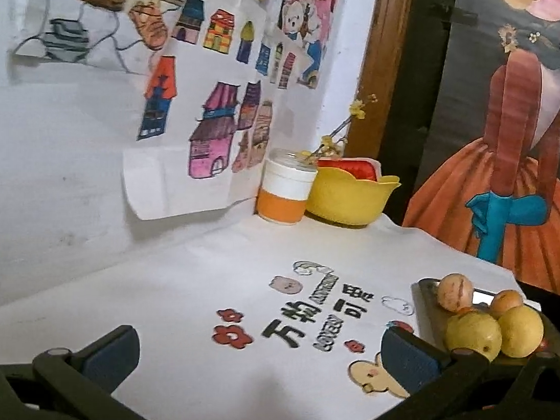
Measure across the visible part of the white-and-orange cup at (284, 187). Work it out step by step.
Real size ≈ 7.6 cm
Opposite edges: (262, 180), (309, 195)
Apparent size = sqrt((309 - 262)^2 + (195 - 180)^2) = 49 px
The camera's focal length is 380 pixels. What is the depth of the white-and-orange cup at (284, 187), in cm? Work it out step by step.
Distance from the camera = focal length * real size / apparent size = 380 * 7.6 / 49 = 58.9 cm
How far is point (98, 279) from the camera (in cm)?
30.7
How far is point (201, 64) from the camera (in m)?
0.353
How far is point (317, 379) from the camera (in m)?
0.257
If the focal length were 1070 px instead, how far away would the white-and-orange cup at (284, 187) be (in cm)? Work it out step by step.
Distance from the camera = focal length * real size / apparent size = 1070 * 7.6 / 49 = 166.0 cm
